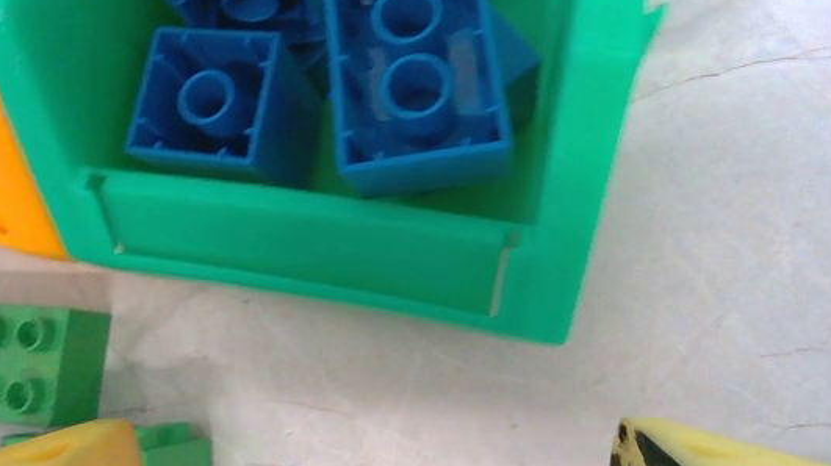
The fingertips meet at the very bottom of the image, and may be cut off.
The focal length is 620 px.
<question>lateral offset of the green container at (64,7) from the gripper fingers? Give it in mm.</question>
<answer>Left 64 millimeters</answer>
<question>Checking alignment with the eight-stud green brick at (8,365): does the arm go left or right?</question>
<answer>Left</answer>
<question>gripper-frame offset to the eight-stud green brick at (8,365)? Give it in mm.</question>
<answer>Left 99 millimeters; down 37 millimeters; forward 64 millimeters</answer>
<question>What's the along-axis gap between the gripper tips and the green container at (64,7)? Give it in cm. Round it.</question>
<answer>Approx. 6 centimeters</answer>
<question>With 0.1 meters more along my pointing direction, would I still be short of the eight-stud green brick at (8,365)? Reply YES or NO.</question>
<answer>NO</answer>
